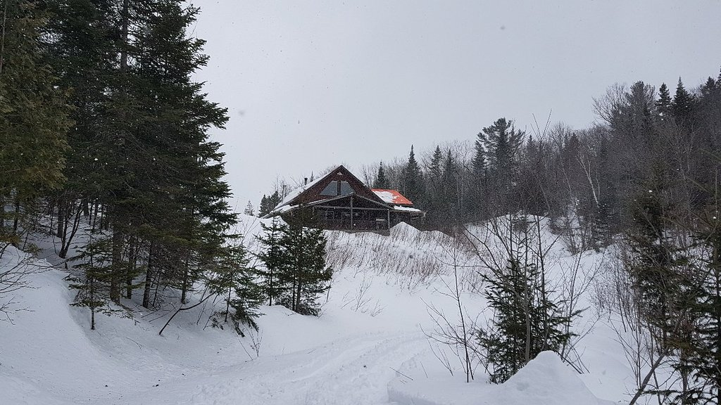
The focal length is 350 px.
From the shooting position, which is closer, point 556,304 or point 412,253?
point 556,304

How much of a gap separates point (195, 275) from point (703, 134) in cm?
3716

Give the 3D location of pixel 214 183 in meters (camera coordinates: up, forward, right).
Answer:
(0.56, 10.65, -4.42)

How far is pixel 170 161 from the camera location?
9062mm

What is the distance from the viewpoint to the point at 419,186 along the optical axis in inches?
2023

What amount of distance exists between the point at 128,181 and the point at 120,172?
1.34ft

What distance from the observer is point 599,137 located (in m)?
38.4

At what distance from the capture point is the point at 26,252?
7.16 meters

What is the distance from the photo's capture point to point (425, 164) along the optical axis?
6781 cm

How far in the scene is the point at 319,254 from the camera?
12.8 m

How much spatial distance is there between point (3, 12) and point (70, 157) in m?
2.93

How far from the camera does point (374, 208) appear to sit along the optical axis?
3303 centimetres

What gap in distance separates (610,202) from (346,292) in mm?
25753

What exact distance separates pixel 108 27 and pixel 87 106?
219 centimetres

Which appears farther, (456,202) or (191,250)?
(456,202)

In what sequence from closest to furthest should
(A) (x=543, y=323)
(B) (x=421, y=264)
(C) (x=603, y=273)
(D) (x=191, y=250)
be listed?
(A) (x=543, y=323) < (D) (x=191, y=250) < (C) (x=603, y=273) < (B) (x=421, y=264)

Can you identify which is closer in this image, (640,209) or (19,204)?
(19,204)

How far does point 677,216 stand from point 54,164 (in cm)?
1112

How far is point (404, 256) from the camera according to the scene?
2144 centimetres

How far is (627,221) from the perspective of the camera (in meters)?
11.7

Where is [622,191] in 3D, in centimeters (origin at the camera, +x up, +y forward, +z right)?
(76, 2461, 1834)

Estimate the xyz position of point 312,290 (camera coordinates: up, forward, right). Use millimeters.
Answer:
(-3209, 12883, -1740)

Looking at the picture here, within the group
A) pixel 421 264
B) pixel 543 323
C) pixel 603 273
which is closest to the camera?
pixel 543 323
